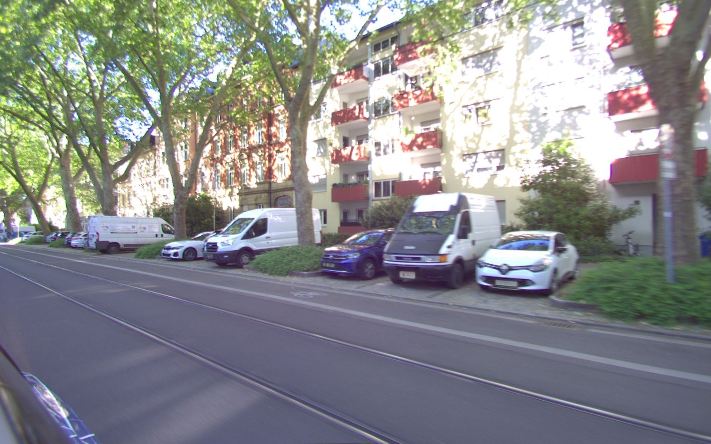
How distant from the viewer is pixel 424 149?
22.3m

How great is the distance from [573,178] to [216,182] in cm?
3400

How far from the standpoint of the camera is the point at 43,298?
8146 mm

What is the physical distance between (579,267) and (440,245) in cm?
446

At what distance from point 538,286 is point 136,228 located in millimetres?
25390

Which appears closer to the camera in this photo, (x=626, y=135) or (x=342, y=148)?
(x=626, y=135)

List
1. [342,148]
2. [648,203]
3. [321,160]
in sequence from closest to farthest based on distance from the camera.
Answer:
[648,203] → [342,148] → [321,160]

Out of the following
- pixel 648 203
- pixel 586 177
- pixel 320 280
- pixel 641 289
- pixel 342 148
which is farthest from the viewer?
pixel 342 148

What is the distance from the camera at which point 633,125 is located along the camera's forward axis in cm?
1631

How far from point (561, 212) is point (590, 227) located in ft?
4.28

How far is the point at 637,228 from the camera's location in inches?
638

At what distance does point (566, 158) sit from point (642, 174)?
291 centimetres

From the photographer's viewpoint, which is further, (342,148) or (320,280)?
(342,148)

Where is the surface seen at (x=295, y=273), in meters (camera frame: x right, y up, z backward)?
(-1.78, -1.67, -12.08)

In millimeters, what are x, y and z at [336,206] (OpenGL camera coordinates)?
(-994, 1068, -27913)

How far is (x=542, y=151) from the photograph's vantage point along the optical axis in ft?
53.7

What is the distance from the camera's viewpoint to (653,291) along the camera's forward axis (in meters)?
6.33

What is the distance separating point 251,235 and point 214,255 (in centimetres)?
160

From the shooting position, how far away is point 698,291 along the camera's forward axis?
6.05 metres

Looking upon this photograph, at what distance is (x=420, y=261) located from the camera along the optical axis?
358 inches

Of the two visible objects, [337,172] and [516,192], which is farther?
[337,172]

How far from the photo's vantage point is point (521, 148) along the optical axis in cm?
1935

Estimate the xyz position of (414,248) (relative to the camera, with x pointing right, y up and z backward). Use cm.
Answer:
(162, -68, -926)
